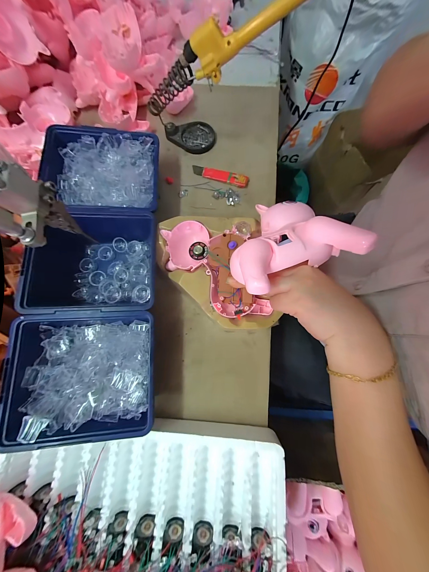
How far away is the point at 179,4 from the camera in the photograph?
0.409m

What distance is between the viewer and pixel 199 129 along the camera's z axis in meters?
0.373

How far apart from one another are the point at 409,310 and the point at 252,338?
0.181 metres

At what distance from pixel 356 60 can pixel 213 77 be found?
0.496 meters

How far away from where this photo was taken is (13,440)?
0.677 feet

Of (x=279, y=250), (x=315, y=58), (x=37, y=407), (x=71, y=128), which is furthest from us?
(x=315, y=58)

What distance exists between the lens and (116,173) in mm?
296

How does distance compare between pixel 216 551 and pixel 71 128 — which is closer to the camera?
pixel 216 551

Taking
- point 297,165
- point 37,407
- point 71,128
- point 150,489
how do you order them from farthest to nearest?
point 297,165 > point 71,128 > point 150,489 > point 37,407

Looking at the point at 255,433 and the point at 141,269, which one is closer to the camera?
the point at 255,433

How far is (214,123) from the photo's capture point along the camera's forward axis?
37.1 cm

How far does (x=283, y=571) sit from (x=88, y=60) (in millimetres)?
772

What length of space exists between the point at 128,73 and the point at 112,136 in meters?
0.129

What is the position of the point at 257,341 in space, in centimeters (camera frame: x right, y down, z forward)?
(6.7, 8.6, 29.5)

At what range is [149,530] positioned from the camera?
0.220 meters

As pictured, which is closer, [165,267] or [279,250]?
[279,250]

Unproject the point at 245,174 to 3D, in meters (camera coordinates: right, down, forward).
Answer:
(0.058, -0.206, 0.350)

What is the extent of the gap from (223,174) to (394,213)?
0.865ft

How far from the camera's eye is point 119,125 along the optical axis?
1.135 feet

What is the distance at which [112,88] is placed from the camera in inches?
13.32

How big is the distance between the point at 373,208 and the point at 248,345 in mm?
241

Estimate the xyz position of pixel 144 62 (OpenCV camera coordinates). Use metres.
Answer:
(-0.116, -0.368, 0.312)

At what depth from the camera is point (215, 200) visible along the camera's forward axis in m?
0.343
